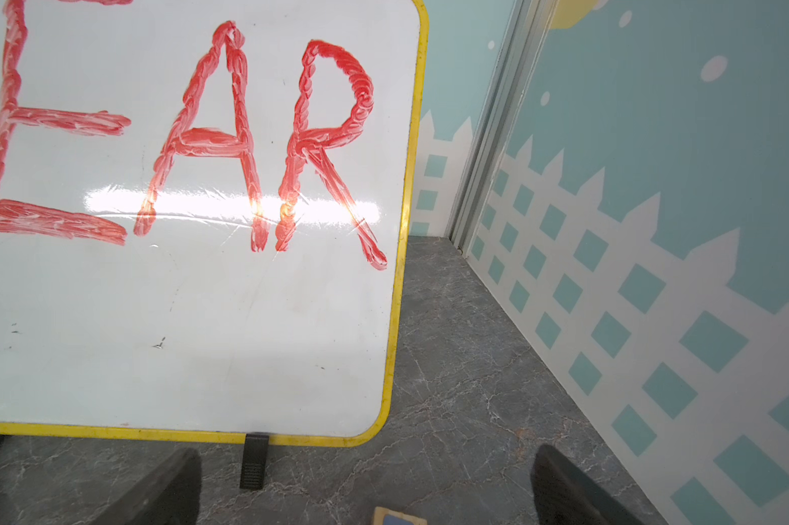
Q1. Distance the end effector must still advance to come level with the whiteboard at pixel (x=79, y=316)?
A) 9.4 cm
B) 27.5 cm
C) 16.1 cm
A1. A) 9.4 cm

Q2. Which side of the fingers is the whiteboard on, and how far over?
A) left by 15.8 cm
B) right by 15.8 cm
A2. A) left by 15.8 cm

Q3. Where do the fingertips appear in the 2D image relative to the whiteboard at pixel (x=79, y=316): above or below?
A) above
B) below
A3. B) below

